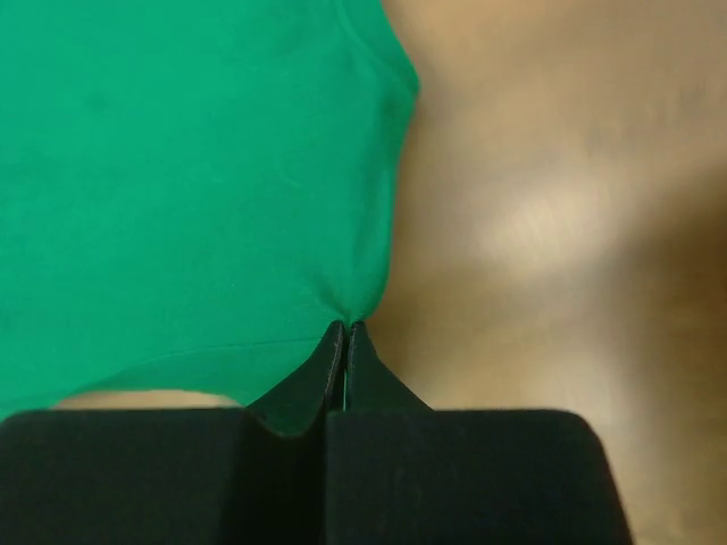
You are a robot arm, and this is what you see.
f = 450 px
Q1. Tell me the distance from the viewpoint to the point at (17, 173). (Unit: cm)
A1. Close to 32cm.

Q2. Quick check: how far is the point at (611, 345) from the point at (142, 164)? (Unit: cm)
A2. It comes to 32cm.

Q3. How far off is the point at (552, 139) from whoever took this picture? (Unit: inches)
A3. About 10in.

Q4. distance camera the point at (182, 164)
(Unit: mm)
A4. 300mm from the camera.

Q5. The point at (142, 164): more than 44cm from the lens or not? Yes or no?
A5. no

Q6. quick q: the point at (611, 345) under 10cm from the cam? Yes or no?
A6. no

